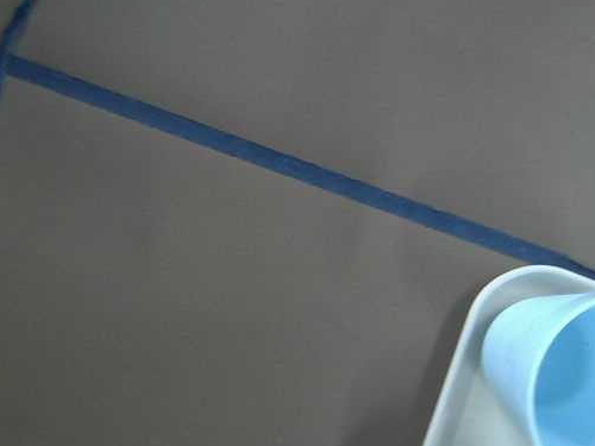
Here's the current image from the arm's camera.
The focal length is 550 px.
Q: 5 in: is the point at 168,145 farther than that from the camera?
A: Yes.
Q: Depth of the point at 193,275 from the viewer (inches)? Just the number.
A: 11.2
Q: What's the depth to the point at 276,104 (inches)? Just the number.
A: 11.2
